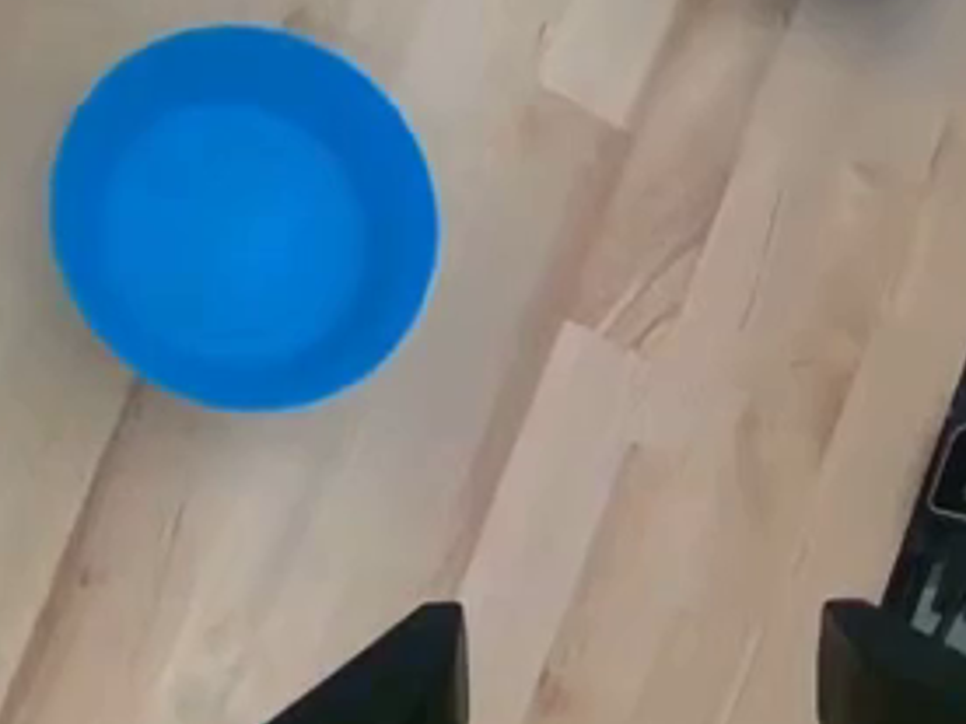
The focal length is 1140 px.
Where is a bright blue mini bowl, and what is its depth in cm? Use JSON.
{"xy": [239, 190], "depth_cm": 39.4}
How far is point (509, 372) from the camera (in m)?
0.44
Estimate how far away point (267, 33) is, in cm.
35.3
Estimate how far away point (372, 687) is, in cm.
8.5
